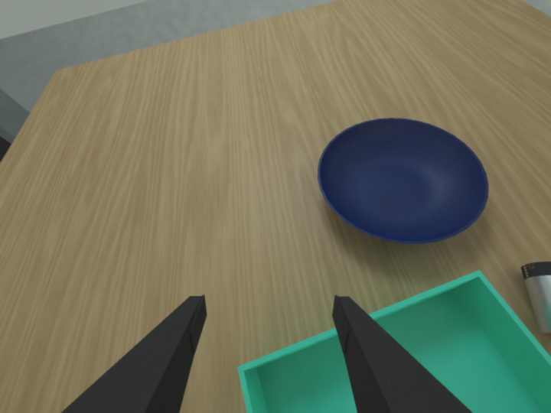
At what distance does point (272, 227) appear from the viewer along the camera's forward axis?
323 mm

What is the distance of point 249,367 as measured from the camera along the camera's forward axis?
0.663ft

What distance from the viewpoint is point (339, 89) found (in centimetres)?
44.5

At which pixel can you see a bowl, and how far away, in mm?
[402, 180], 325 mm

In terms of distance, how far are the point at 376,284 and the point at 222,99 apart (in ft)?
1.407

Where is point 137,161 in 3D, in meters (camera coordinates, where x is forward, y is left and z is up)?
(0.429, 0.243, 0.079)

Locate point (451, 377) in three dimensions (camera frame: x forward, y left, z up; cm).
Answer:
(21.7, -15.7, -15.2)

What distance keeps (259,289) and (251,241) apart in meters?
0.063

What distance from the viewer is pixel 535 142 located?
32.8 cm

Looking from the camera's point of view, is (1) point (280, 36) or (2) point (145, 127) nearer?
(2) point (145, 127)

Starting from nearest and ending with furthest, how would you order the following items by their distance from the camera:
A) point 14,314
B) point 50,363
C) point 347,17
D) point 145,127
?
point 50,363 < point 14,314 < point 145,127 < point 347,17

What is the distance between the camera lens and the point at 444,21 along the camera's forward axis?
50.6 centimetres

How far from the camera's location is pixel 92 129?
49.9 centimetres

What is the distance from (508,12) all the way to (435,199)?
499mm

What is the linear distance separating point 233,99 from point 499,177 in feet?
1.442

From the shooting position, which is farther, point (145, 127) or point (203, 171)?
point (145, 127)

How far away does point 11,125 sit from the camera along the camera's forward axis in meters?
0.935

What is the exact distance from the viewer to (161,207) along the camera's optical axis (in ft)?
1.209
